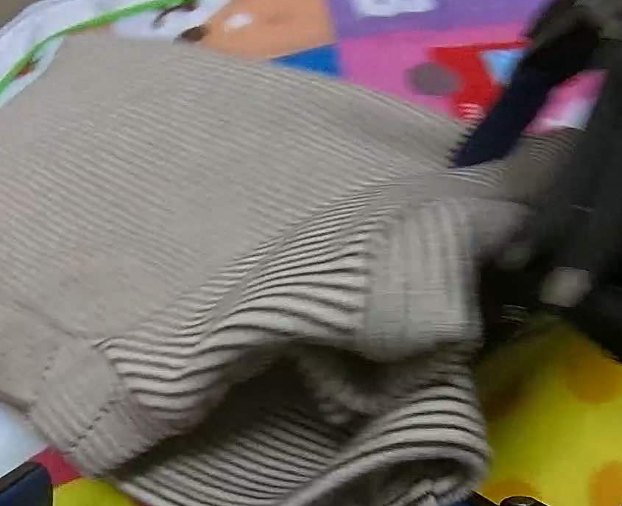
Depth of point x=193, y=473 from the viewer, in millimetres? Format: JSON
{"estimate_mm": 142}
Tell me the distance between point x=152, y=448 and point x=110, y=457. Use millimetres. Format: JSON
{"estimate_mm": 12}
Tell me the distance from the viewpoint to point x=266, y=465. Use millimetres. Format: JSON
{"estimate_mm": 139}
